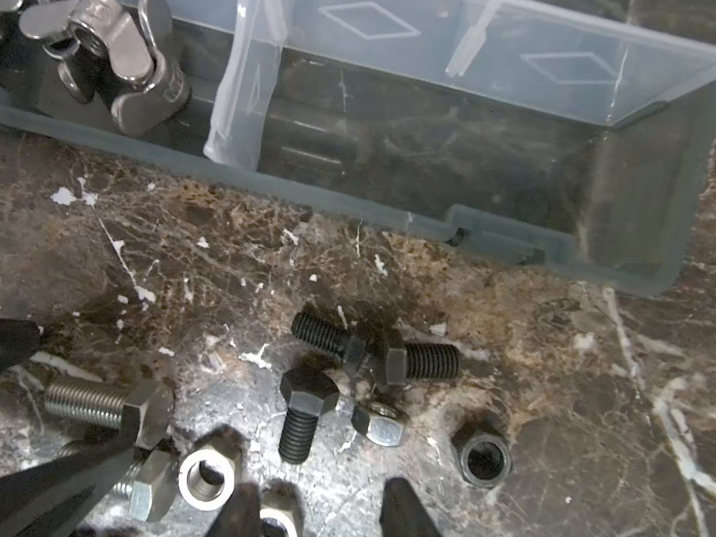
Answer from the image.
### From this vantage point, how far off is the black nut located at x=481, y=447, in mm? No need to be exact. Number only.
166

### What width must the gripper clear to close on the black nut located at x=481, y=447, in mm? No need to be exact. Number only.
22

